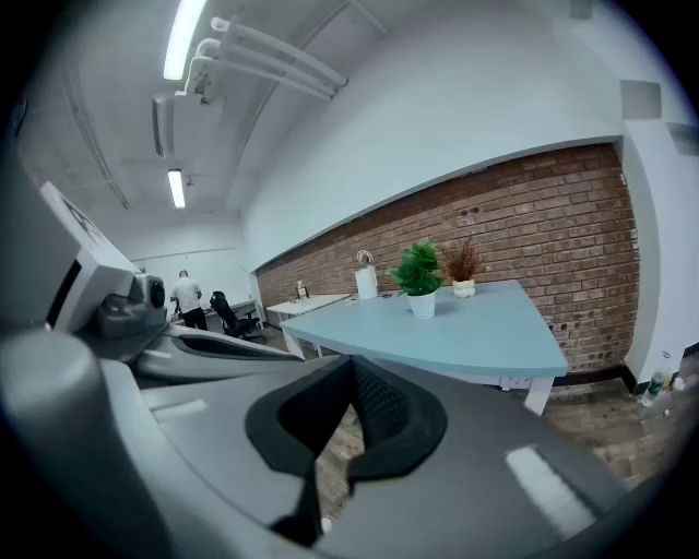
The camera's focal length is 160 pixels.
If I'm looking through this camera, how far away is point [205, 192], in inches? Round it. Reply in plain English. The camera is separated from point [205, 192] by 97 in.
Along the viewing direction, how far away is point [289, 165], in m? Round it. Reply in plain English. Along the camera's viewing axis, point [289, 165] is 1.76 m out.
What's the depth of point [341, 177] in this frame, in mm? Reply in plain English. In camera coordinates, point [341, 177] has a depth of 1267 mm.
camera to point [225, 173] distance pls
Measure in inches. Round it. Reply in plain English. From the viewpoint of this photo, point [225, 173] is 86 in away.
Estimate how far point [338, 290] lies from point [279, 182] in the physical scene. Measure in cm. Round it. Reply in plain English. The distance of point [279, 182] from point [338, 290] is about 171 cm.
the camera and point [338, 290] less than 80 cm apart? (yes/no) no
